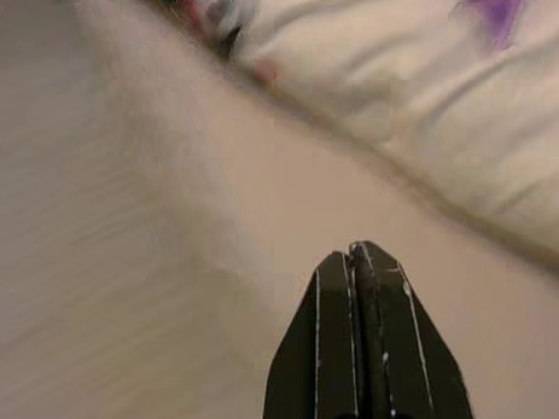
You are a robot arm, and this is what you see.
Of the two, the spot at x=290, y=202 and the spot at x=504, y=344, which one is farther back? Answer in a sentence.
It's the spot at x=290, y=202.

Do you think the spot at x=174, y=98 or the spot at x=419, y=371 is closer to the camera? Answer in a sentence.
Pretty sure it's the spot at x=419, y=371.

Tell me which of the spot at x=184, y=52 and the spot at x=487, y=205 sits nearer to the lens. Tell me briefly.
Should be the spot at x=487, y=205.

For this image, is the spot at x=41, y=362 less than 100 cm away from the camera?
yes

